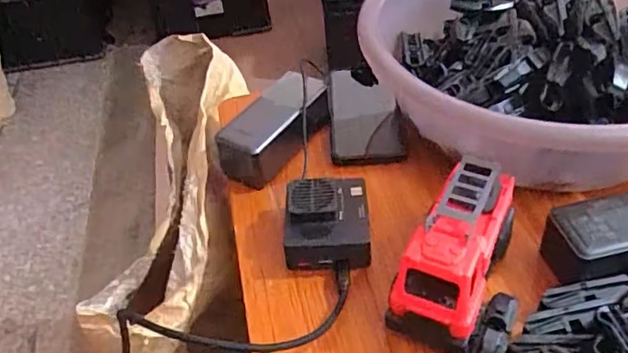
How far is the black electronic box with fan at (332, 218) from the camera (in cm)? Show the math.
Endpoints: (327, 177), (327, 268)
Actual span ≈ 7.6 cm
Span in pixels = 268 − 177 = 91 px
Focal length ≈ 570 px
Depth = focal length × actual span / span in pixels = 570 × 7.6 / 91 = 47.6 cm
